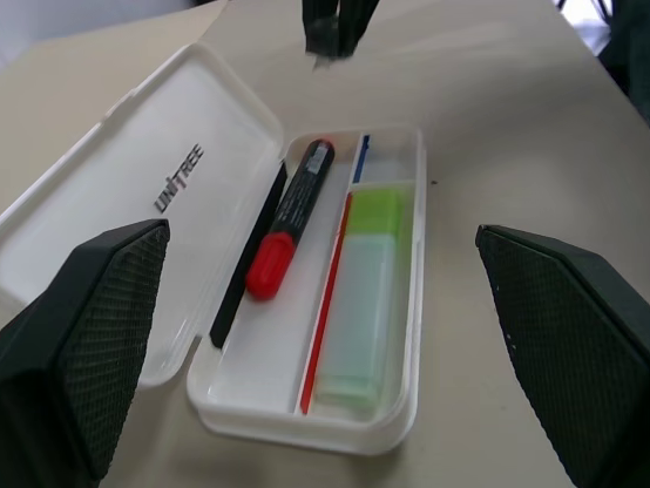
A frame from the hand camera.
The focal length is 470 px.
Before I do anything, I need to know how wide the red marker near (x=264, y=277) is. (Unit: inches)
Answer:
0.7 in
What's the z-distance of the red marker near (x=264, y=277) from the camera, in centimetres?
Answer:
22.6 cm
